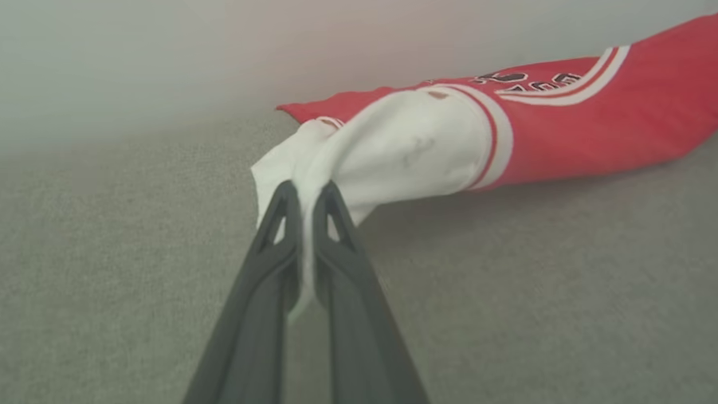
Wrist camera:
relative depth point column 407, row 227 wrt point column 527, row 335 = 36 millimeters
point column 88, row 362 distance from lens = 151 millimeters
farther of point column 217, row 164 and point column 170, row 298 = Point column 217, row 164
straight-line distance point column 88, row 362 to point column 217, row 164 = 126 millimeters
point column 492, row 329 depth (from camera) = 171 millimeters
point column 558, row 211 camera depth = 218 millimeters
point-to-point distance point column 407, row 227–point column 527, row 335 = 70 millimeters
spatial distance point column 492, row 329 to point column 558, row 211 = 85 millimeters
